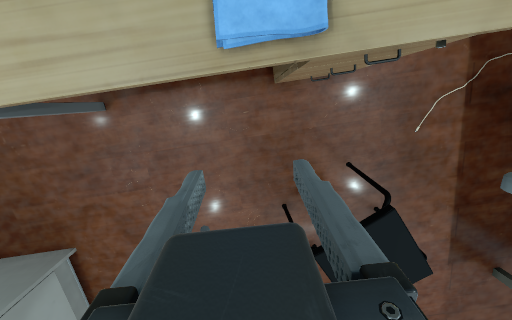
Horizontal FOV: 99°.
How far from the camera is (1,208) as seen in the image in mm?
1163

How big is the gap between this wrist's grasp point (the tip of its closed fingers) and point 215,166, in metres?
0.990

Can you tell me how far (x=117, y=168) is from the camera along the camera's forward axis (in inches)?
44.26

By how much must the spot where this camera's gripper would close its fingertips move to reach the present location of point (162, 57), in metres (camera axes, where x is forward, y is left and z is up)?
(0.145, 0.128, 0.158)

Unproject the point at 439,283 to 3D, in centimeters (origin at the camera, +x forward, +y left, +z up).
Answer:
(138.0, -115.6, -77.8)

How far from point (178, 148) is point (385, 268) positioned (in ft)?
3.697

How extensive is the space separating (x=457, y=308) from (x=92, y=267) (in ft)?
7.571

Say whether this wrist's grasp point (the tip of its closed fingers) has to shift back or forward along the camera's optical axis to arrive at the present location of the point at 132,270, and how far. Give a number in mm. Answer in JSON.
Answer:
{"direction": "back", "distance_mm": 87}

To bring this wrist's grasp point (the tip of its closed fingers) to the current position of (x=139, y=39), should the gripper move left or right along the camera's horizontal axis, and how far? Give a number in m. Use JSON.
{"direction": "left", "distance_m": 0.157}

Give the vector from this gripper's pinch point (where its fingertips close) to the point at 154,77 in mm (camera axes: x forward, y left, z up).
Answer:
(151, 143, 132)

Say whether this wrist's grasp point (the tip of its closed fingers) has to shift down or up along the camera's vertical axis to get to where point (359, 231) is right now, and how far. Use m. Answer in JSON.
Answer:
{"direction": "down", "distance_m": 0.017}

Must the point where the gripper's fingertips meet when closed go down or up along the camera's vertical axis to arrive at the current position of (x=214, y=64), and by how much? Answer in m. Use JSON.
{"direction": "up", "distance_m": 0.150}

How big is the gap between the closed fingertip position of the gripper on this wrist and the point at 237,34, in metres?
0.223

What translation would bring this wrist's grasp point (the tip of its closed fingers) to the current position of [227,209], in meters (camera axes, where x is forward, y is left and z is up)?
(1.035, 0.151, -0.260)

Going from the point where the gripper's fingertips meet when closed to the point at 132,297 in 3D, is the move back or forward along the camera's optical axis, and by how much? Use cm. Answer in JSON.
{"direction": "back", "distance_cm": 9.8}

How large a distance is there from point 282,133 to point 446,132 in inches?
33.31

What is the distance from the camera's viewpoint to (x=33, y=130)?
1.062 meters

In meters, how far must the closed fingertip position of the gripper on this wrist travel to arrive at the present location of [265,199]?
1.047

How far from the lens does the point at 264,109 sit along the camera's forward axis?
42.07 inches

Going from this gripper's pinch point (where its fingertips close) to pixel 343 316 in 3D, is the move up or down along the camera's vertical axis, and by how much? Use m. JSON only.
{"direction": "down", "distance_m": 0.024}
